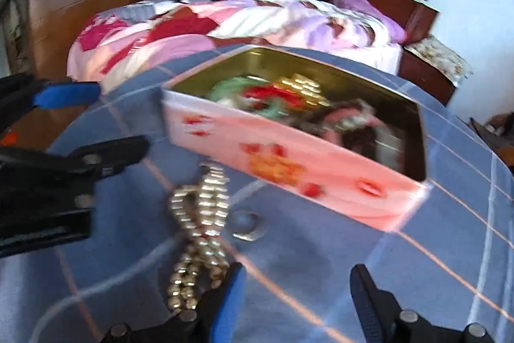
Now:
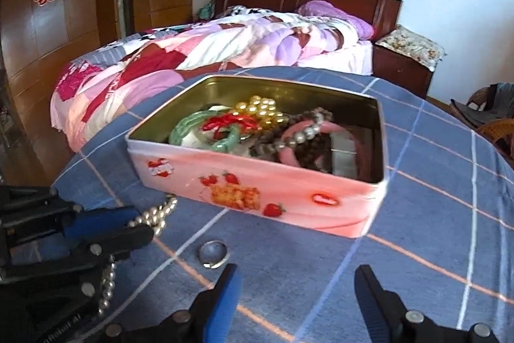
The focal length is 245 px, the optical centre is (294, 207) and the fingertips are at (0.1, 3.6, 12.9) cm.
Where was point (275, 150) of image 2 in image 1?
[318, 131]
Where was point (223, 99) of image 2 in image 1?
[264, 71]
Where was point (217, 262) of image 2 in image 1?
[246, 233]
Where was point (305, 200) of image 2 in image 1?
[350, 185]
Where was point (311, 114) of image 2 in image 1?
[356, 103]
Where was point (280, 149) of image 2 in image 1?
[324, 131]
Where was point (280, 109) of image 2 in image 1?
[321, 92]
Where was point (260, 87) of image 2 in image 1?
[303, 66]
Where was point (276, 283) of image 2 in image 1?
[307, 265]
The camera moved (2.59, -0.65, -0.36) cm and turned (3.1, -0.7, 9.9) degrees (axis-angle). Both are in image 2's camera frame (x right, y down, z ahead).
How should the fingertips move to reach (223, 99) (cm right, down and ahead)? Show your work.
Match in image 1: (264, 71)
Lens distortion: large, but it has little effect on this depth
Without the rotation = (264, 71) rotated by (-3.1, 0.7, -9.9) degrees = (247, 95)
Parallax in x = 247 − 223 = 24 px
Pixels from centre = 247 − 294 = -47 px
Depth = (focal length × move right − pixels from centre × move ahead) ÷ parallax = (245 × 2.59 − (-47) × (-0.36)) ÷ 24 = (634.55 − 16.92) ÷ 24 = 617.63 ÷ 24 = 25.7 cm
Right of the camera ≈ -8.3 cm
Down from the camera ≈ -12.6 cm
From the fingertips = (right, down, depth) − fingertips = (-8.3, -12.6, 25.7) − (0.1, 3.6, 12.9) = (-8.4, -16.2, 12.8) cm
Between the fingers? no
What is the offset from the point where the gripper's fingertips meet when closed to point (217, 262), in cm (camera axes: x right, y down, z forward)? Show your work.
Match in image 1: (246, 233)
Lens distortion: too large to triangulate
Estimated depth ≈ 14.2 cm
Right of the camera ≈ -4.7 cm
Down from the camera ≈ 3.3 cm
From the fingertips = (right, down, depth) − fingertips = (-4.7, 3.3, 14.2) − (0.1, 3.6, 12.9) = (-4.8, -0.3, 1.3) cm
Between the fingers? maybe
